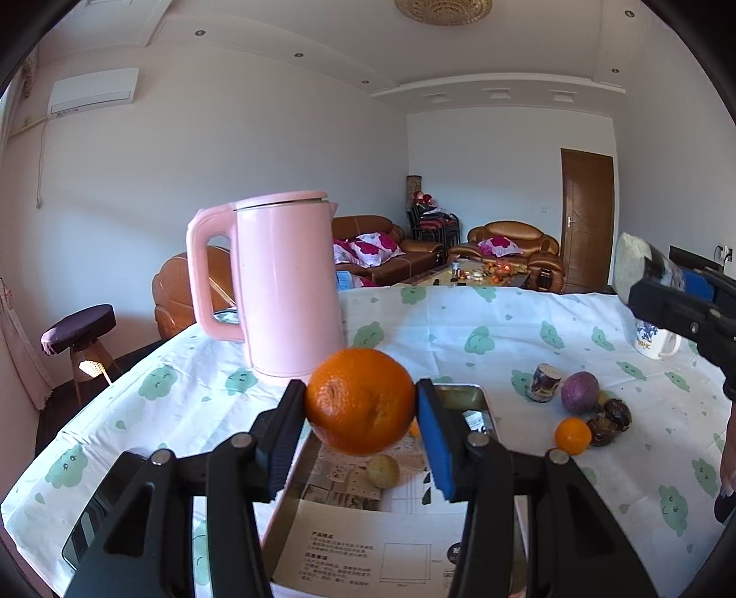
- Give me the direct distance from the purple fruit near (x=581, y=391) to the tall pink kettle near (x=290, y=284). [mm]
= 344
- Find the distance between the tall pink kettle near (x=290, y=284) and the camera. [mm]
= 307
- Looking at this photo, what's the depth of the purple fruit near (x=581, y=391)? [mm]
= 222
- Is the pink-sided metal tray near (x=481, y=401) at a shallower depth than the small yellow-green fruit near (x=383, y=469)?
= no
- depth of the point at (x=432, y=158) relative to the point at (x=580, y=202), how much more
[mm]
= 1144
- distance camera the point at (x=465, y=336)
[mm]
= 422
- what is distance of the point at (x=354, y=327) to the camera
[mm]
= 452
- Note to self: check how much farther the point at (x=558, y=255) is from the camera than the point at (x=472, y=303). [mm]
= 2643
